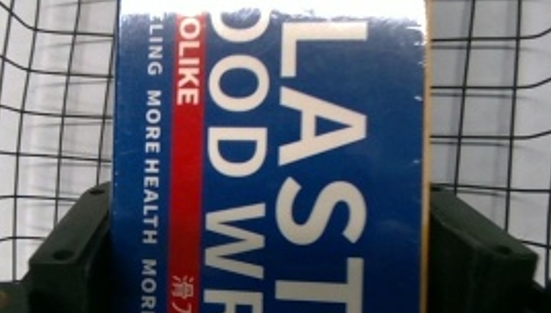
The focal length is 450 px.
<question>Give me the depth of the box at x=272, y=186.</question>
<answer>6.6 cm.</answer>
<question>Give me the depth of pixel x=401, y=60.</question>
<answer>6.6 cm.</answer>
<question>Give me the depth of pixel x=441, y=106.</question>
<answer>13.2 cm.</answer>
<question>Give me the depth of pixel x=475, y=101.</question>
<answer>13.1 cm.</answer>
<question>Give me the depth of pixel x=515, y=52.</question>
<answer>13.2 cm.</answer>
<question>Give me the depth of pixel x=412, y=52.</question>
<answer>6.6 cm.</answer>
